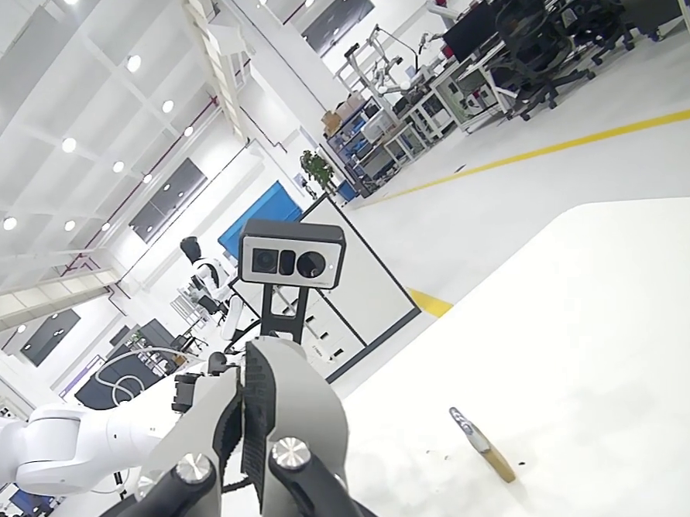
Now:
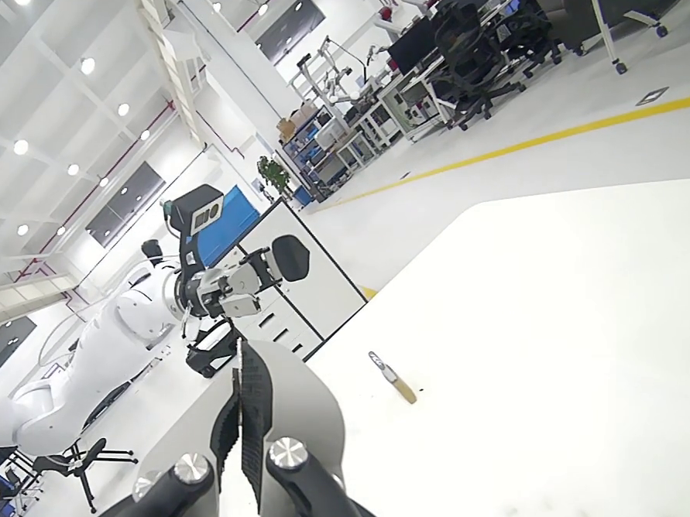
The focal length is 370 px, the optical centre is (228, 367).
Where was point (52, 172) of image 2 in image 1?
[98, 169]
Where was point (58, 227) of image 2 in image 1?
[103, 223]
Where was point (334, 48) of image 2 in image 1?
[384, 37]
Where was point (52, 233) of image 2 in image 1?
[97, 229]
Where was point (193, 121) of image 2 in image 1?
[237, 117]
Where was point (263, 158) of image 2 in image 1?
[307, 152]
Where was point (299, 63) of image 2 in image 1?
[346, 54]
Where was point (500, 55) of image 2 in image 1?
[566, 40]
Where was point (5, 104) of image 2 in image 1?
[52, 103]
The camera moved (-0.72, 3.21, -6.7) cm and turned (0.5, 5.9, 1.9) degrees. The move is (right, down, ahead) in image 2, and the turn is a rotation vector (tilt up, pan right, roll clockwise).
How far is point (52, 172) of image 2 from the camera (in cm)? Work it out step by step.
In image 1: (98, 169)
Lens distortion: too large to triangulate
Estimated depth ≈ 554.2 cm
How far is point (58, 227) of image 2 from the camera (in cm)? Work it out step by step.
In image 1: (103, 223)
Lens distortion: too large to triangulate
Estimated depth ≈ 646.3 cm
